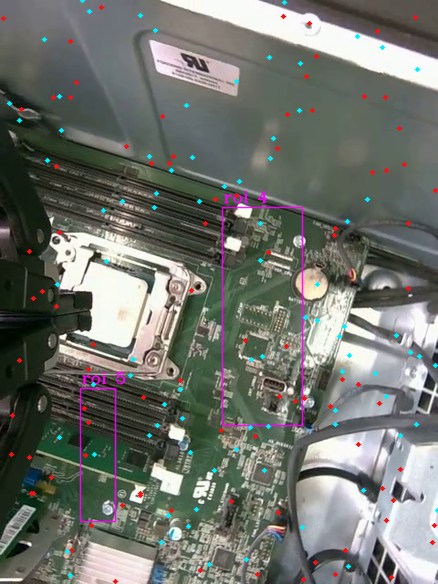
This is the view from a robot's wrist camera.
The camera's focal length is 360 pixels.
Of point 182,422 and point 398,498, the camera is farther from point 182,422.
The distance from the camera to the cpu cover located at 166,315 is 22.0 centimeters.
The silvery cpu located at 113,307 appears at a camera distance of 21.8 centimeters.
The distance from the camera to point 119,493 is 22.3 centimeters.
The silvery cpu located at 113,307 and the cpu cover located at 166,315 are 3.2 centimeters apart.
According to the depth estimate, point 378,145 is 12.9 centimeters from the camera.
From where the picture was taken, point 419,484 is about 14.5 centimeters away.
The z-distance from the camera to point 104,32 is 11.5 centimeters.
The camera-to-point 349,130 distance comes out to 12.7 centimeters.
